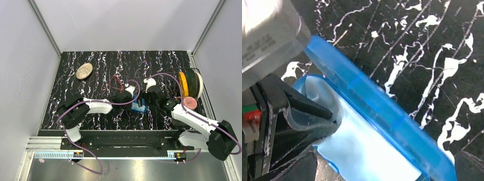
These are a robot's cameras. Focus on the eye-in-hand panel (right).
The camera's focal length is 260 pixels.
Within 4 centimeters, is the end effector aimed at the light blue cloth at (366, 156)?
=> no
Moving forward 3 centimeters along where it's aimed, does the hand stay short of the light blue cloth at (366, 156)?
=> yes
